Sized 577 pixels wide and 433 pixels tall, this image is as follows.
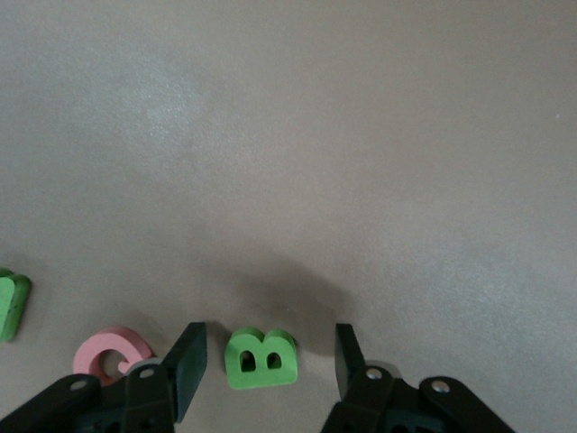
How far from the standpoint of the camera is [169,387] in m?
0.11

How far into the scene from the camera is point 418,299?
0.16 metres

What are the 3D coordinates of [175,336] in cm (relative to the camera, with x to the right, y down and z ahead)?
(-5.4, 5.4, 16.2)

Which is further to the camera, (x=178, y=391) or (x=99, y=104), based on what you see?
(x=99, y=104)

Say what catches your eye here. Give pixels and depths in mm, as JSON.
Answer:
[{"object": "pink letter", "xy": [113, 353], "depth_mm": 162}]

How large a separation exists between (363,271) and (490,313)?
2.40 inches

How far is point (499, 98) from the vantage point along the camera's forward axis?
152 millimetres

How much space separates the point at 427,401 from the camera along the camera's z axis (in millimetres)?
101

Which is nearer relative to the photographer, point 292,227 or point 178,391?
point 178,391

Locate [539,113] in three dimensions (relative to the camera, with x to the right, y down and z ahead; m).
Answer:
(0.109, -0.047, 0.152)

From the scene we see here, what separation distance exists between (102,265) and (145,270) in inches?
0.80

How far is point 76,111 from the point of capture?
0.514 feet

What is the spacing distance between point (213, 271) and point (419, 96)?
0.396ft

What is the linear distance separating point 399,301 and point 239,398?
3.42 inches

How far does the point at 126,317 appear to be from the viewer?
6.36 inches

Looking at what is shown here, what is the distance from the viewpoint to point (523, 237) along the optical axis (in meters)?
0.15

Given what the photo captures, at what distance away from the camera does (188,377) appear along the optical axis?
133 mm
